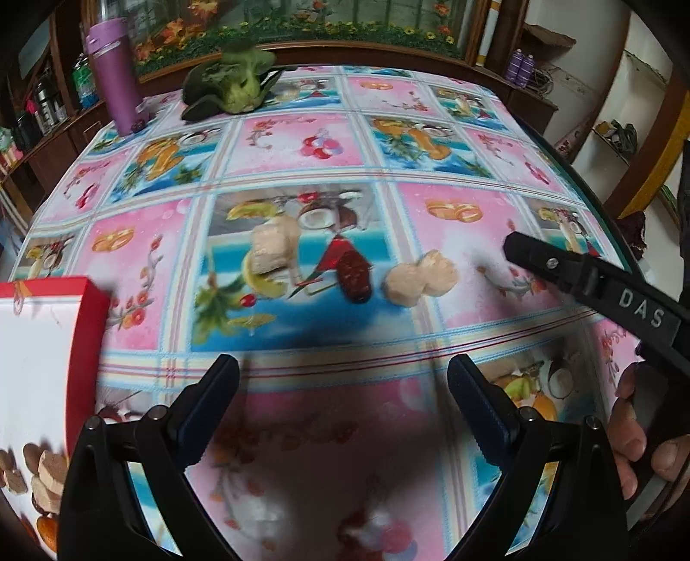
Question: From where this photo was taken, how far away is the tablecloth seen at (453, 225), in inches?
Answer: 7.3 in.

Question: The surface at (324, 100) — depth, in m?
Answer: 0.296 m, roughly.

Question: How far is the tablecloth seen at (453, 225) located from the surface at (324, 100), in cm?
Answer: 25.6 cm or so.

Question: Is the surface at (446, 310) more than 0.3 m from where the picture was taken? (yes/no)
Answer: No

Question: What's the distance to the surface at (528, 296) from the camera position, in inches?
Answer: Estimated at 6.2 in.

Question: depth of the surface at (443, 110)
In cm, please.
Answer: The camera is 32.0 cm from the surface at (443, 110).

